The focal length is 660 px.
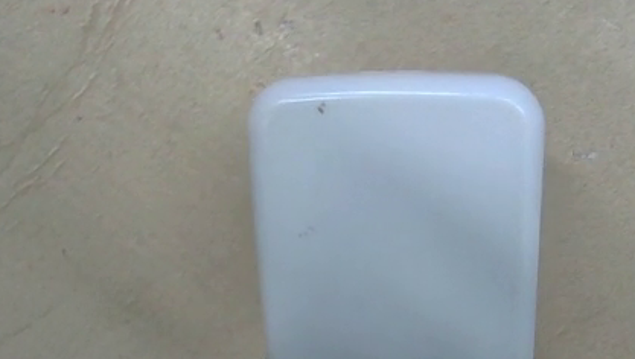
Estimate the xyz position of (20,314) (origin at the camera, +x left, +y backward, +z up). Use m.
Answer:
(0.089, -0.210, -0.041)

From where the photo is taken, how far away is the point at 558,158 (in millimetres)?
179

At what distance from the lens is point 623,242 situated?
17.6 cm

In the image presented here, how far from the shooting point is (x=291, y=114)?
0.119 meters

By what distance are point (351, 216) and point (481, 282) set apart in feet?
0.089

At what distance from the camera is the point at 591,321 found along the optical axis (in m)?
0.178

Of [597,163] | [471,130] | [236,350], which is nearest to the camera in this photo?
[471,130]

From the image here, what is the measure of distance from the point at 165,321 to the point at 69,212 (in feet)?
0.139

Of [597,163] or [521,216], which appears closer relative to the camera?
[521,216]

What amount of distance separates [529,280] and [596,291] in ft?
0.238

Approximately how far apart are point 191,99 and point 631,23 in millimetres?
124

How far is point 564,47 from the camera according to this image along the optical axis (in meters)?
0.178

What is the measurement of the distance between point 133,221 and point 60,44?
5.4 centimetres

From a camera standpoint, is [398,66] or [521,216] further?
[398,66]

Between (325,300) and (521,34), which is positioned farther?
(521,34)

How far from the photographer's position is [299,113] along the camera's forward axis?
119 mm

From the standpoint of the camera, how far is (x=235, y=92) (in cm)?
19.6

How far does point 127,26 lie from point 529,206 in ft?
0.434

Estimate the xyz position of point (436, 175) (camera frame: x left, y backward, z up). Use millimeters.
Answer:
(-21, -117, 1)

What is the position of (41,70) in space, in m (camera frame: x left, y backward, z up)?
(0.077, -0.206, 0.030)

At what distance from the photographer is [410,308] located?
0.122 metres

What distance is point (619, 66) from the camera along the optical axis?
176 mm

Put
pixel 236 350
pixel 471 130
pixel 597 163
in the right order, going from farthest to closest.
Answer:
pixel 236 350 > pixel 597 163 > pixel 471 130
